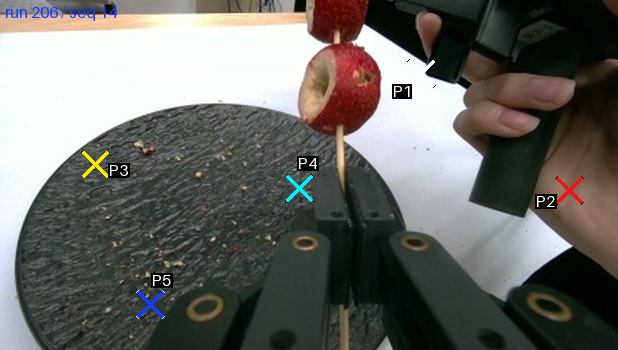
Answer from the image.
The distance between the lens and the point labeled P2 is 13.8 cm.
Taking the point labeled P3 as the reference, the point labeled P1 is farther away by 27.0 cm.
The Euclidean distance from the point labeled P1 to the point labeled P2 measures 36.0 cm.
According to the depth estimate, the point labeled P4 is 22.7 cm from the camera.
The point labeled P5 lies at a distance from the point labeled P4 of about 11.6 cm.
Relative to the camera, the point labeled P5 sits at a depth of 14.7 cm.
